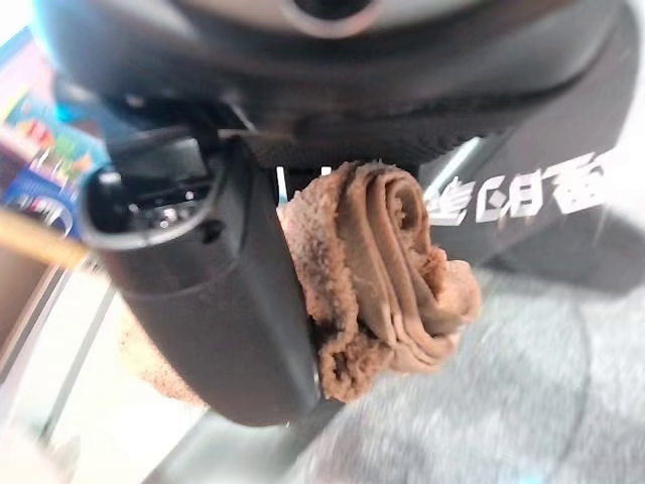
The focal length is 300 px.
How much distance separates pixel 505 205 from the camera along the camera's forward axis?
0.496 ft

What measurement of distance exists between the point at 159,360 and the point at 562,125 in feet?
0.68

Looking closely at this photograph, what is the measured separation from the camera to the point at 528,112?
0.194 feet

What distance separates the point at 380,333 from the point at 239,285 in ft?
0.13

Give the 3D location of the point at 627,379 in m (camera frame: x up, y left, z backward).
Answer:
(-0.054, -0.127, -0.124)

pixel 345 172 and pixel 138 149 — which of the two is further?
pixel 345 172

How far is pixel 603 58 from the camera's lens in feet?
0.51

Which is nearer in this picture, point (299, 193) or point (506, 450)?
point (299, 193)

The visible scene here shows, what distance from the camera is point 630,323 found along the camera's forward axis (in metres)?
0.12

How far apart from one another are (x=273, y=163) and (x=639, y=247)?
0.16 m

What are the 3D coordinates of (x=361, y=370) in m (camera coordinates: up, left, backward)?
(-0.033, -0.011, -0.082)

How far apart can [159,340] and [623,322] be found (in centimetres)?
16.9

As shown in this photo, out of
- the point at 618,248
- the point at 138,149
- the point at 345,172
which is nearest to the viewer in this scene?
the point at 138,149

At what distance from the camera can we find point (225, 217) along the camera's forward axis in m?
0.06

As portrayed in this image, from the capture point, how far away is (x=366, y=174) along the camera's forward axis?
75mm

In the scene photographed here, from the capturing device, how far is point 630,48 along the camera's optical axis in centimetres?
15.7

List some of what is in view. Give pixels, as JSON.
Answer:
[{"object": "cloth", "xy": [388, 273]}]

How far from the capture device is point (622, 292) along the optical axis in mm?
127
